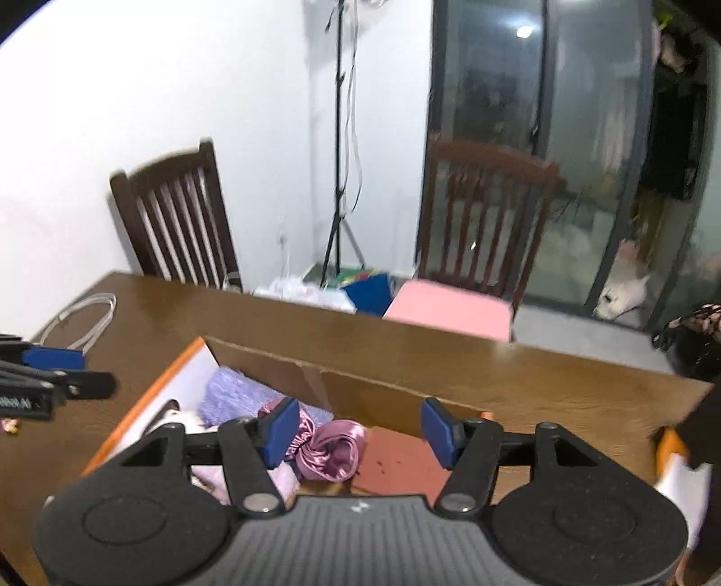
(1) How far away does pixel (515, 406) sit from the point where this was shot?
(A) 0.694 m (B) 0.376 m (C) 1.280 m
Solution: B
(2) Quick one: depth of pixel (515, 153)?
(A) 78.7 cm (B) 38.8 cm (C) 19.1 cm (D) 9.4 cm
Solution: A
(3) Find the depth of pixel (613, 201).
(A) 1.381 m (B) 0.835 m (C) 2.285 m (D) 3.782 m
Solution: A
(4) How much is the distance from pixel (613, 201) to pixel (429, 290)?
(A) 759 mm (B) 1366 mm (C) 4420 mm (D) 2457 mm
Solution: B
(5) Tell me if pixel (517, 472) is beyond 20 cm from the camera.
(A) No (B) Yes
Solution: B
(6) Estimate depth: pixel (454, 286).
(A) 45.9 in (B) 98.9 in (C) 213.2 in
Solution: A
